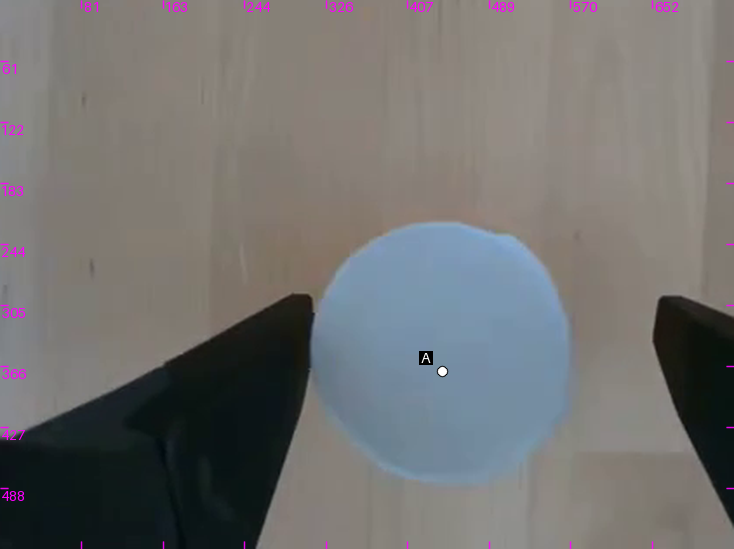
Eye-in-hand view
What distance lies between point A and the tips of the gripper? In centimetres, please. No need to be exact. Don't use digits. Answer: Two centimetres.
